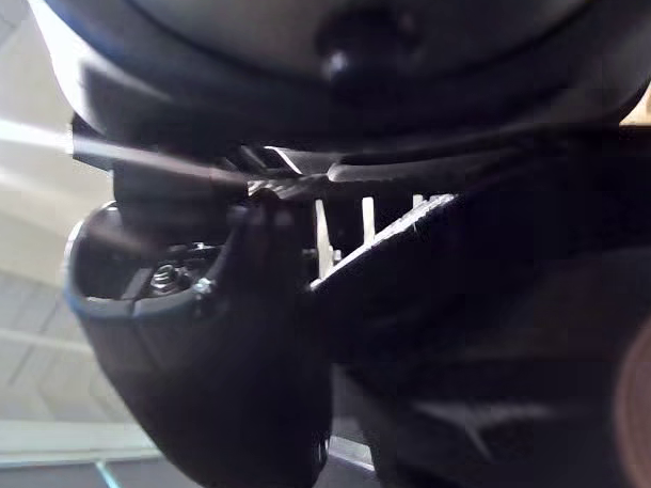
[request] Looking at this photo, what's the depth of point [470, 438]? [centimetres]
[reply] 6.4 centimetres
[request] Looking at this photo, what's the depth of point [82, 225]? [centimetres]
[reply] 6.5 centimetres
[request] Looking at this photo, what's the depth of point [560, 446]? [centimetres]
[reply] 5.5 centimetres
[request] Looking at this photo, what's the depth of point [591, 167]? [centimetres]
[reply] 5.6 centimetres
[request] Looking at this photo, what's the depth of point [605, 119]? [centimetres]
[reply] 5.4 centimetres
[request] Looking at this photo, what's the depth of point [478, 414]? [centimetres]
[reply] 6.2 centimetres
